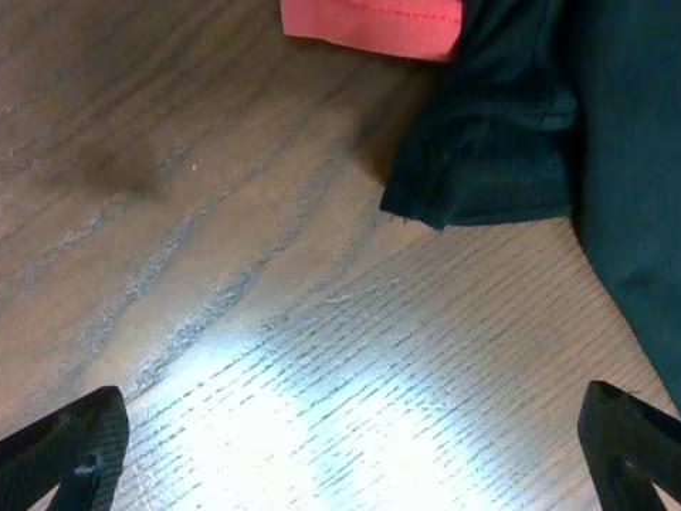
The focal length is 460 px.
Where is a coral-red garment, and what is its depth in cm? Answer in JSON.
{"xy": [396, 27], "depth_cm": 14.0}
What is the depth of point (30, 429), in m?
0.075
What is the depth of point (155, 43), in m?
0.141
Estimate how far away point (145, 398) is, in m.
0.163
